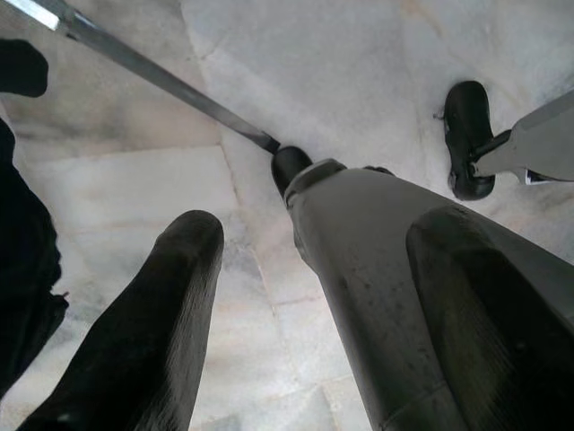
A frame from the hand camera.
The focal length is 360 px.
**Question:** Guess how far the spot at <462, 299> is from the lens. (Unit: centimetres)
**Answer:** 7.1

**Question:** How far off is the spot at <90, 229> from whoever took this picture (centimetres)?
**Answer:** 59.6

**Question:** Let me know the depth of the spot at <170, 279>. (Unit: centimetres)
**Answer:** 6.7

**Question:** What distance is there between the spot at <545, 85> and the spot at <90, 229> (centimetres)?
**Answer:** 78.2

**Question:** Work out which of the spot at <495, 312> and the spot at <236, 28> is closer to the camera.
**Answer:** spot at <495, 312>

**Question:** Camera-to-spot at <545, 85> range (centimetres)?
**Answer:** 57.3

**Question:** How far does the spot at <80, 98> lie from the point of view of this shot (centimetres)?
**Answer:** 54.3

